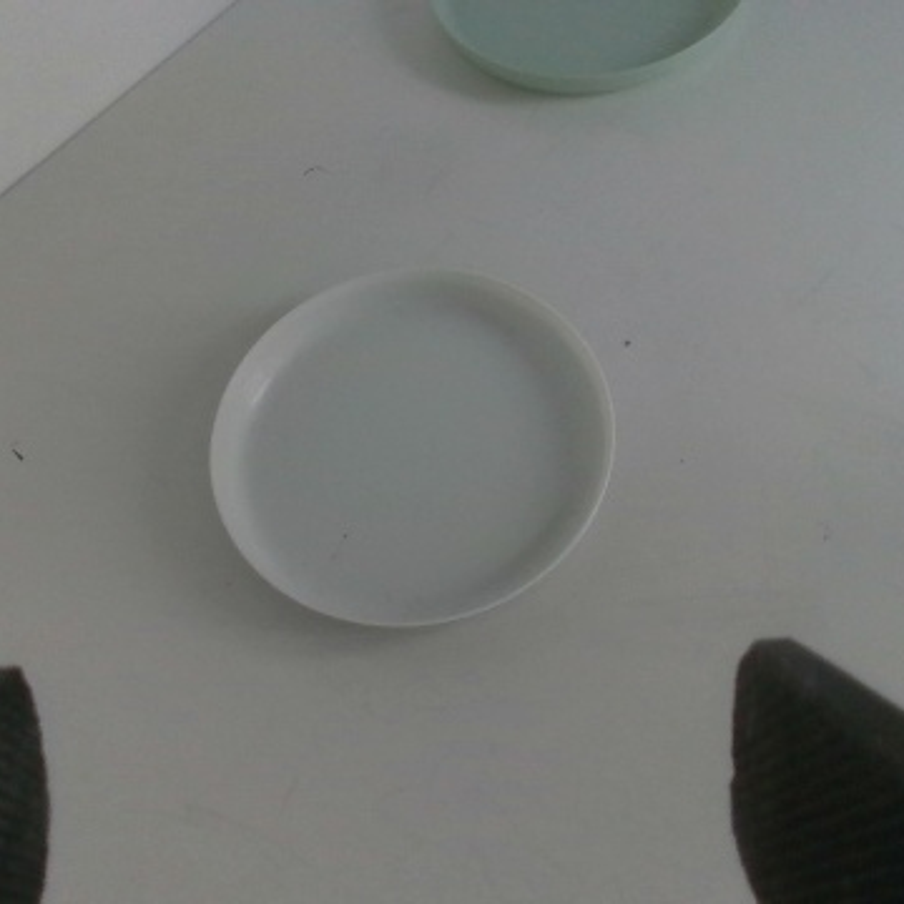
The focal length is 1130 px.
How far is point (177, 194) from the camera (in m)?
0.664
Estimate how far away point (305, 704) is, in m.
0.494
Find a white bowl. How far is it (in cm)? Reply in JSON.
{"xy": [408, 448], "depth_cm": 55.0}
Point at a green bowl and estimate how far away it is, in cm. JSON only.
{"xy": [588, 36], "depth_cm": 67.8}
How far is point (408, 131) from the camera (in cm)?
66.3
